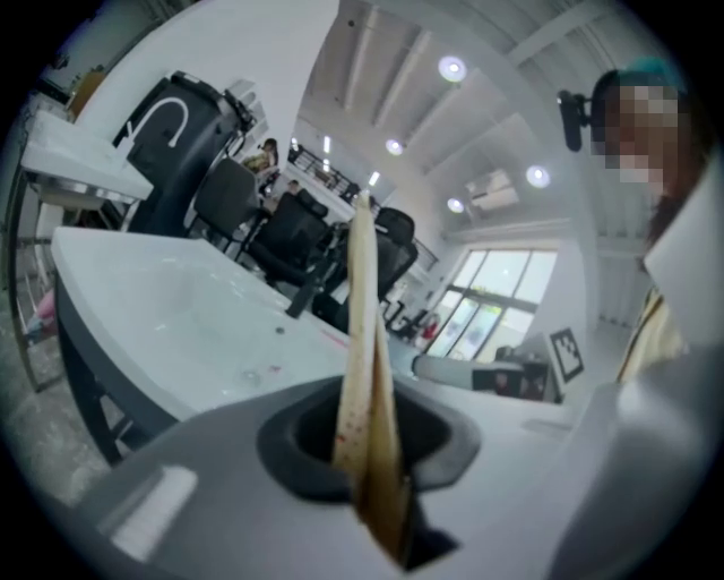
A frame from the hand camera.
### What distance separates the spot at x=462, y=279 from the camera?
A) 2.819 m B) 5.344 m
B) 5.344 m

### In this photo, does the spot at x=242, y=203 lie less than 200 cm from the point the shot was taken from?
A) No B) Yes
B) Yes

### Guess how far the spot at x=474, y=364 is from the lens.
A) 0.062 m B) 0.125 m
B) 0.125 m

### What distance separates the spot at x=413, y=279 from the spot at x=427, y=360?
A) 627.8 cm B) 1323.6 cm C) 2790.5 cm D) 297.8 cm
A) 627.8 cm

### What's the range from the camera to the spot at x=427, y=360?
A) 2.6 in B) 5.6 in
B) 5.6 in

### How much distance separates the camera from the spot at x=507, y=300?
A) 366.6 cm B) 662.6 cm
A) 366.6 cm

